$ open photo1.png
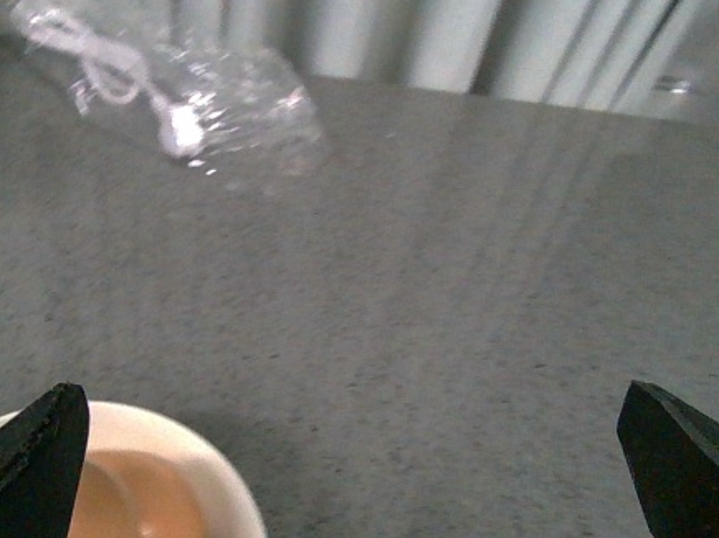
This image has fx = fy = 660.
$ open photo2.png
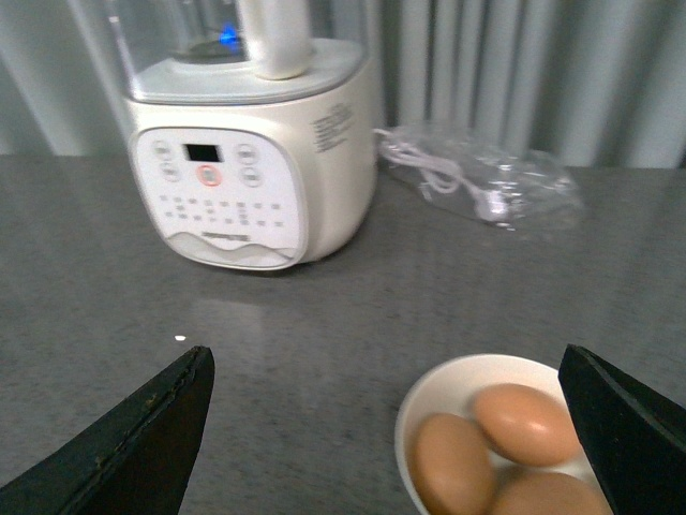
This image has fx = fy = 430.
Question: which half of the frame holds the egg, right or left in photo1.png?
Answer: left

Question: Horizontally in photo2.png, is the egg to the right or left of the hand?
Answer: right

